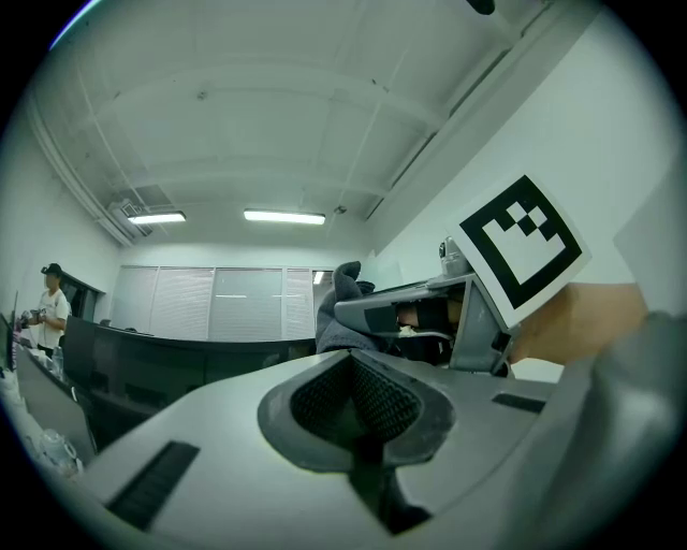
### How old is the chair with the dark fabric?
Can't tell from the photo.

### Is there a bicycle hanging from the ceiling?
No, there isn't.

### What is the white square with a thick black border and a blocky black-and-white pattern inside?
A printed fiducial marker.

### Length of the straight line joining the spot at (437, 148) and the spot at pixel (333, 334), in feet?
9.0 feet.

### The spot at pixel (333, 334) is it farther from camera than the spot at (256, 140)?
Nope.

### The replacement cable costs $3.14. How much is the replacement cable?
$3.14

